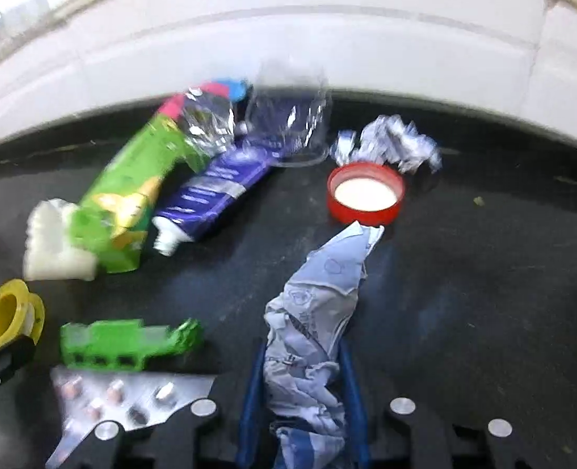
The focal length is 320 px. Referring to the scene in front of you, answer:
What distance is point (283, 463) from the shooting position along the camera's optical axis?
0.277ft

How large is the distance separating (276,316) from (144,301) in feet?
0.345

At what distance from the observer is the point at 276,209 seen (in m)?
0.219

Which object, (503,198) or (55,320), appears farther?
(503,198)

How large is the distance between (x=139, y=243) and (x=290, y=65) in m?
0.185

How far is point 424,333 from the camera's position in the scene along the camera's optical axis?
0.150 m

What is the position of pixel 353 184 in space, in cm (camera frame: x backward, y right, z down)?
(-20.9, 4.2, -3.4)

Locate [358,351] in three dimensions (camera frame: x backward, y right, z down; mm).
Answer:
(-148, 34, 57)

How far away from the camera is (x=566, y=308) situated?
0.475ft

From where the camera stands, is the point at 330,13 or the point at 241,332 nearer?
the point at 241,332

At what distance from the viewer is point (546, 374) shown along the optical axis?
4.79 inches

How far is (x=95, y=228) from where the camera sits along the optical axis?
16.4 centimetres

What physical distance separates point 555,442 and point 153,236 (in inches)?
10.94

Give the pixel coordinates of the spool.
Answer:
[10, 315]

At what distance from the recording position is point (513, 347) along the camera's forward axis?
0.136 metres

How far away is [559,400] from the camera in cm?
10.9

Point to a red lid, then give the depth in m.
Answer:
[366, 193], 0.203 m

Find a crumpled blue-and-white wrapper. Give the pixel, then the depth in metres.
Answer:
[317,313], 0.116 metres

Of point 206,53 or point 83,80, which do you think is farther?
point 83,80

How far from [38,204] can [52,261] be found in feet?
0.555
